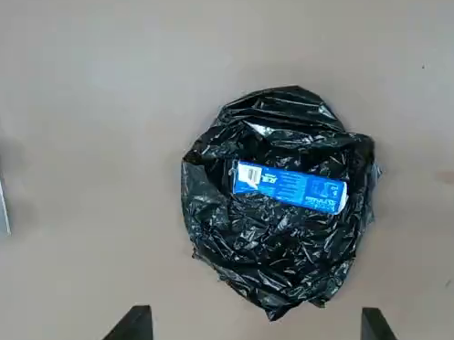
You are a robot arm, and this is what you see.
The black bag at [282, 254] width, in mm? about 330 millimeters
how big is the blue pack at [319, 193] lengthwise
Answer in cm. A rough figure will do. about 19 centimeters
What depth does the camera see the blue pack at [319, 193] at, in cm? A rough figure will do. about 57 centimeters
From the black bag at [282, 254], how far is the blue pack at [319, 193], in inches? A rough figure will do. about 6 inches
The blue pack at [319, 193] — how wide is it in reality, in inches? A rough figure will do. about 2 inches
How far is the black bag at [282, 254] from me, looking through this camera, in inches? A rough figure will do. about 26 inches
